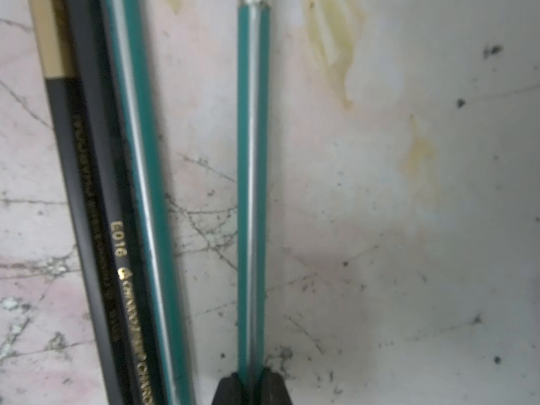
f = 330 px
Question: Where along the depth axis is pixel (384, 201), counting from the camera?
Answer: 9.6 cm

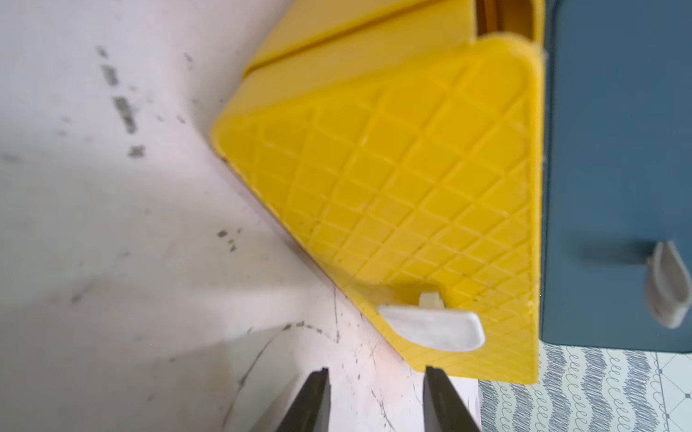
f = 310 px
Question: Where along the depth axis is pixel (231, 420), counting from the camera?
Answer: 8.0 cm

